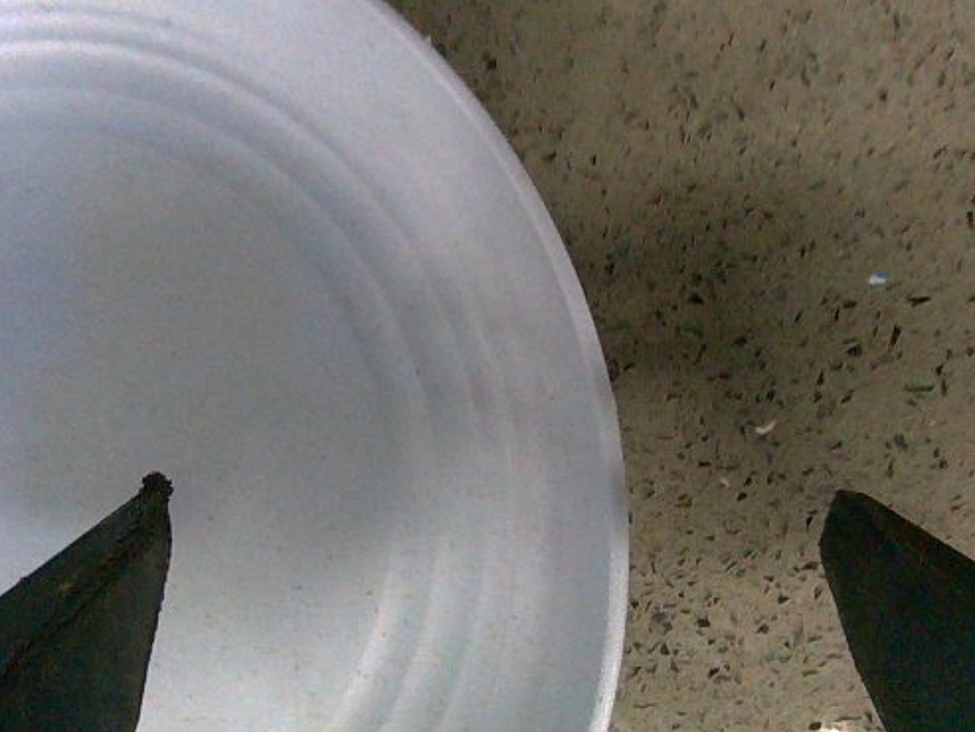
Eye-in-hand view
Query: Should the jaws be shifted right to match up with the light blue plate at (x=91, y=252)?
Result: nope
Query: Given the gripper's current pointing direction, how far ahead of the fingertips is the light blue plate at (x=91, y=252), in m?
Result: ~0.058 meters
